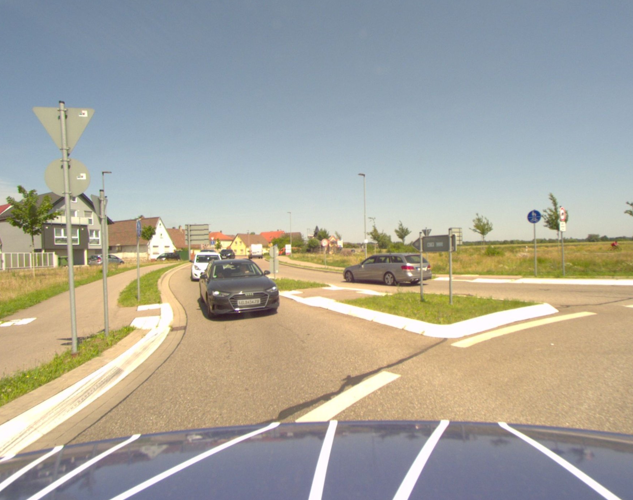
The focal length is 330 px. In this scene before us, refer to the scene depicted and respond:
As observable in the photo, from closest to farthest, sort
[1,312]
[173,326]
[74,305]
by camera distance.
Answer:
[173,326] → [1,312] → [74,305]

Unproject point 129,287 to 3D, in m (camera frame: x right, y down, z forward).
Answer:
(-9.19, 1.87, 16.77)

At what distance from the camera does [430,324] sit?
21.1 feet

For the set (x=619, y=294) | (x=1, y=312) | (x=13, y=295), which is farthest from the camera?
(x=13, y=295)

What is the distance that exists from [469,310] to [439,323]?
1.62m

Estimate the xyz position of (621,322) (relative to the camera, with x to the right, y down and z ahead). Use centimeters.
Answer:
(623, 148, 633)

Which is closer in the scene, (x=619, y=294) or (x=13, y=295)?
(x=619, y=294)

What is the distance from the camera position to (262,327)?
7.75 metres

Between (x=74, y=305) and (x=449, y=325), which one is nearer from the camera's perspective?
(x=449, y=325)

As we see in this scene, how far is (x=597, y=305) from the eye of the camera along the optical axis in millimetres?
8242

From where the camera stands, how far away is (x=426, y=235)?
18.2 metres

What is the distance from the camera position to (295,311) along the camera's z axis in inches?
375

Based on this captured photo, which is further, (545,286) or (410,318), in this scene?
(545,286)

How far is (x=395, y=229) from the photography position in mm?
65488

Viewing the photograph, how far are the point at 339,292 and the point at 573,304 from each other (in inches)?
301

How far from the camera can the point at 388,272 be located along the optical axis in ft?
47.8

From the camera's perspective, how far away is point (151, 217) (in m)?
58.5

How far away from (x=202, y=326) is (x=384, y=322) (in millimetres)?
4444

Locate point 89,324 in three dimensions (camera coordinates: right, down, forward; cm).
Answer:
(-596, 197, 901)

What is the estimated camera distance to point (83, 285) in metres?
19.3

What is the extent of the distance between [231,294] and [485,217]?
4986 cm

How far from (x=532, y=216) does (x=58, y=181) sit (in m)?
16.3

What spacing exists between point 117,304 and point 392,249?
170 ft
